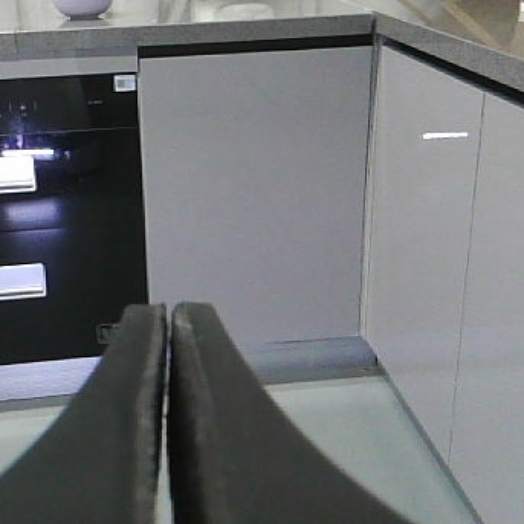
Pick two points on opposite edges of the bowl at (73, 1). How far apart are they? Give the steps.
Physical size: about 11.3 cm
Edge pixels: (52, 1), (110, 1)
Size in the image = 110 - 52 = 58 px
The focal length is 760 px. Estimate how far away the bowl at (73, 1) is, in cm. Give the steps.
Depth = focal length * physical size / size in the image = 760 * 11.3 / 58 = 148.1 cm
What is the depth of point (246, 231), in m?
1.591
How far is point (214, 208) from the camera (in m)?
1.567
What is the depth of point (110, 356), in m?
0.098
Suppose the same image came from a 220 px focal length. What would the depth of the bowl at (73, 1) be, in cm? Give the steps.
Depth = focal length * physical size / size in the image = 220 * 11.3 / 58 = 42.9 cm
